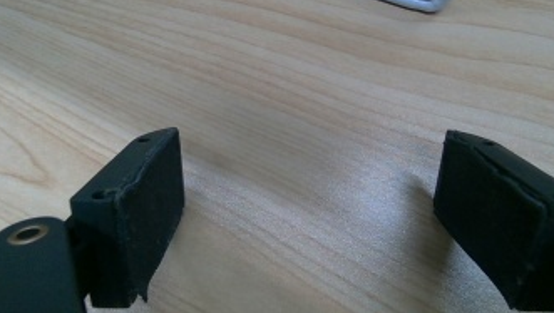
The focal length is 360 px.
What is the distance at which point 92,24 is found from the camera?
0.13 metres

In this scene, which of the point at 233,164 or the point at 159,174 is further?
the point at 233,164

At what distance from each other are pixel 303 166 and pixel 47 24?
11.1cm

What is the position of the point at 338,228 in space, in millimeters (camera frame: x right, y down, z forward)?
(17, 20, 101)

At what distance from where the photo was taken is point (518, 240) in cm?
6.6

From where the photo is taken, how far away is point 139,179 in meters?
0.07

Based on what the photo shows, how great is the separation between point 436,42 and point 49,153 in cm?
13.5

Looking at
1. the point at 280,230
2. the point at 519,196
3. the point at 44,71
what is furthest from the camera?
the point at 44,71

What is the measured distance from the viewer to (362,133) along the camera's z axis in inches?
4.47

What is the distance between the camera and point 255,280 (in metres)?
0.10

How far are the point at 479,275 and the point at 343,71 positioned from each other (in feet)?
0.24

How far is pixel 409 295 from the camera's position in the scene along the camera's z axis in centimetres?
9.3

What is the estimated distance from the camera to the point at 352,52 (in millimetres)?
127

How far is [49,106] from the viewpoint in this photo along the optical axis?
4.67 inches

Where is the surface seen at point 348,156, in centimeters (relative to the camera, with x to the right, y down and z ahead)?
(2.2, 0.0, 11.0)

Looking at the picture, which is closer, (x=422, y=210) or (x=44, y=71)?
(x=422, y=210)

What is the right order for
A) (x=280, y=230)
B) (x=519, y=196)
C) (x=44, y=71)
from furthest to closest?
1. (x=44, y=71)
2. (x=280, y=230)
3. (x=519, y=196)

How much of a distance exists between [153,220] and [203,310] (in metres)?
0.03

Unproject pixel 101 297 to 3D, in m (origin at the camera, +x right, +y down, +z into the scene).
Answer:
(-0.032, 0.026, 0.068)

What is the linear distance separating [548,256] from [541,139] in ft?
0.21

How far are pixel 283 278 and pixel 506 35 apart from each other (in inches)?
4.64

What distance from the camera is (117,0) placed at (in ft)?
0.46
